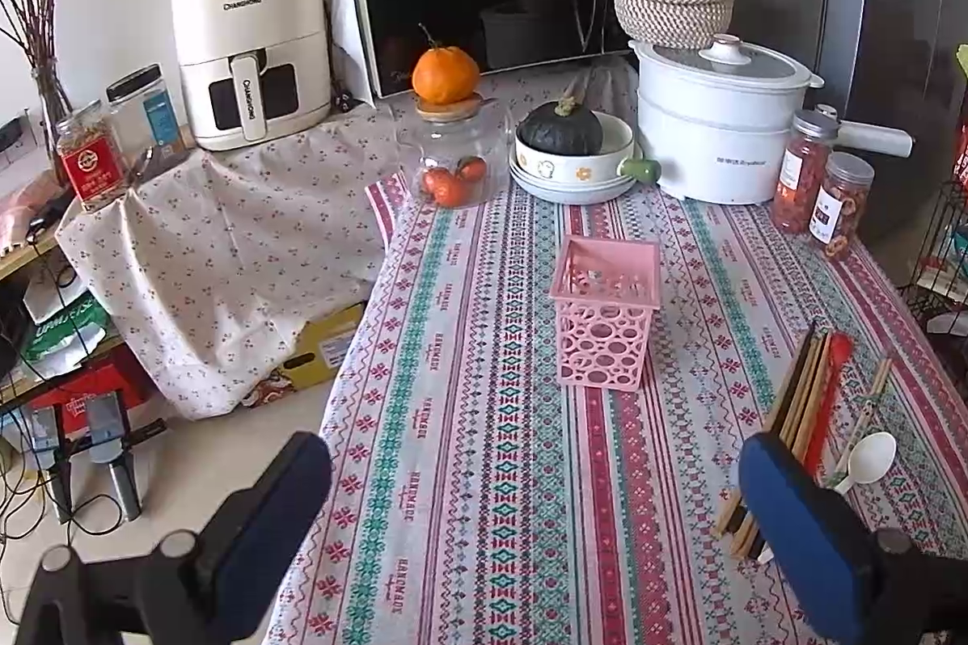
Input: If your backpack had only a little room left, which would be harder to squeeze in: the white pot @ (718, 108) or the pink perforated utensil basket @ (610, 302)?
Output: the white pot
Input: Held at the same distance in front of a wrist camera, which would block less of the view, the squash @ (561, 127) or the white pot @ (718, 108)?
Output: the squash
